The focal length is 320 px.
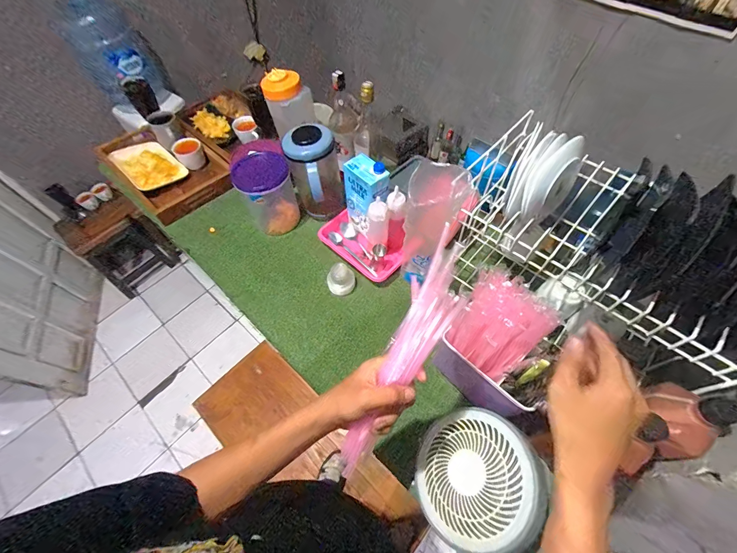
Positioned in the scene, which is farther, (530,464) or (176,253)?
(176,253)

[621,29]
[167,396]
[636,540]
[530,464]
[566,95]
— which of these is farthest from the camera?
[167,396]

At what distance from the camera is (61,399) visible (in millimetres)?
1599

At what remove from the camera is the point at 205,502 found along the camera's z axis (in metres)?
0.34

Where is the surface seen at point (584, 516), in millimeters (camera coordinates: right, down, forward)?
(182, 202, 267)

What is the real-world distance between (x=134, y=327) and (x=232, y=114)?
1348 mm

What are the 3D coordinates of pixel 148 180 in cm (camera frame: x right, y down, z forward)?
(-67.1, -29.2, 96.7)

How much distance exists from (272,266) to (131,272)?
5.314ft

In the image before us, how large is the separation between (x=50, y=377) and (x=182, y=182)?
1187 mm

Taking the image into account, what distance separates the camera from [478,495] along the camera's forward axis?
1.497 ft

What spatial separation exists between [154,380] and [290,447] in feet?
5.94

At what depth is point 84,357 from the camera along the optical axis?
1605mm

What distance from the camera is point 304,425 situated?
1.221 feet

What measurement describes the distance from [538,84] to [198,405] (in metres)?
2.11

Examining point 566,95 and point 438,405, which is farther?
point 566,95

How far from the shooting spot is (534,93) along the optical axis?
1.55m

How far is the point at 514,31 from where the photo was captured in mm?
1506

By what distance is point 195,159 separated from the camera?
0.99 metres

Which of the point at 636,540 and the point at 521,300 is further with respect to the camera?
the point at 636,540

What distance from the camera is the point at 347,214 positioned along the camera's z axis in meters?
0.83

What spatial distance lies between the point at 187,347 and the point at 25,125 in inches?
45.89

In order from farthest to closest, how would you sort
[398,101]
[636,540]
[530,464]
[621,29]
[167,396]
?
[398,101] → [167,396] → [621,29] → [636,540] → [530,464]

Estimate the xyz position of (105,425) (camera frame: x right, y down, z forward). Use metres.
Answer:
(-1.346, 0.760, 1.624)
